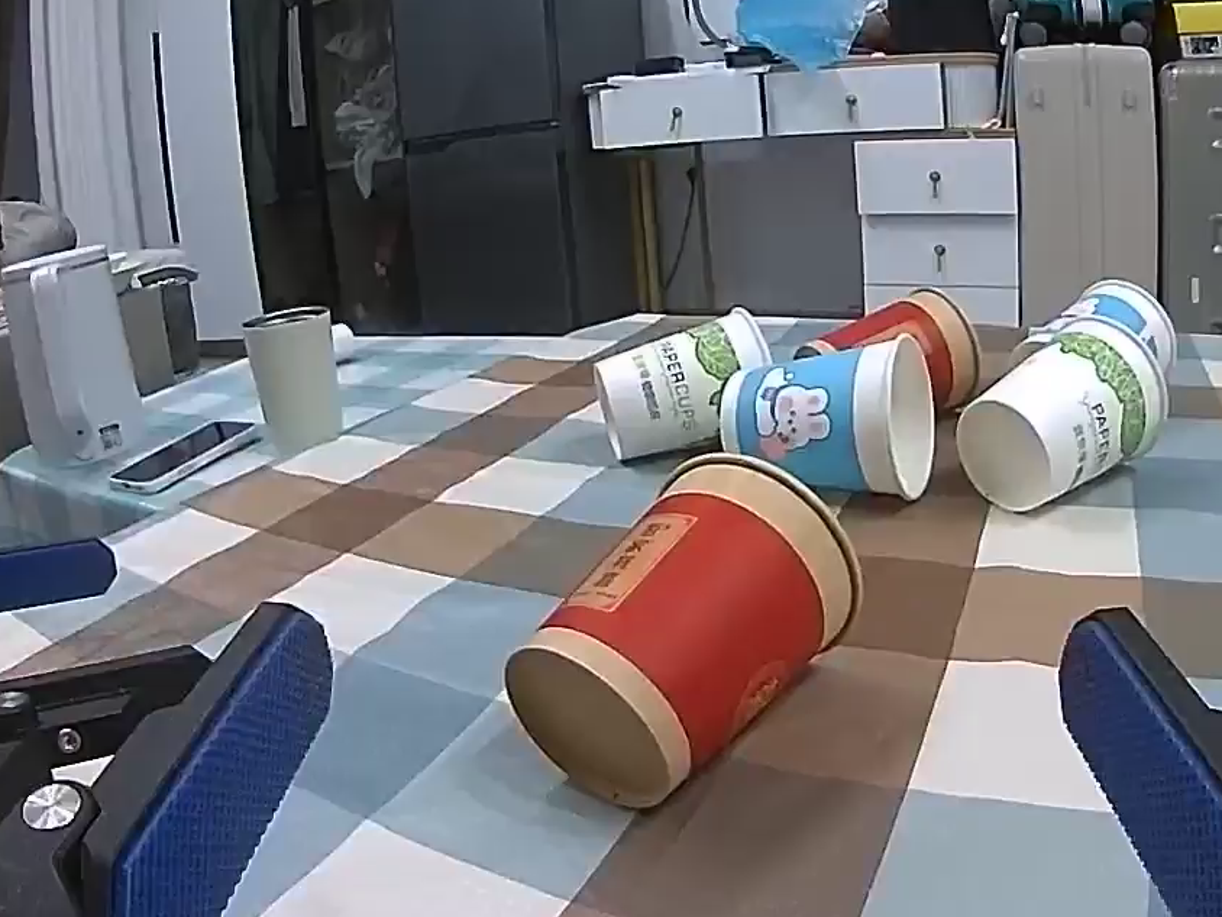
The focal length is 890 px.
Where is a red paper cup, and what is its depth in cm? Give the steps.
Location: (739, 575)
Opposite edges: (607, 559), (767, 704)
Size in the image = sqrt((767 - 607)^2 + (704 - 559)^2) = 216 px
True size ≈ 5.5 cm
Depth = focal length * true size / size in the image = 890 * 5.5 / 216 = 22.7 cm
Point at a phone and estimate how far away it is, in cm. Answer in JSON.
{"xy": [216, 439], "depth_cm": 86.9}
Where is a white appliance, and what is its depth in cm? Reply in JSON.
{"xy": [78, 393], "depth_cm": 80.4}
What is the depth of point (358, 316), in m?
2.900
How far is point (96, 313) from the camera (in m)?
0.834
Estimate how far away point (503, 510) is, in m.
0.412
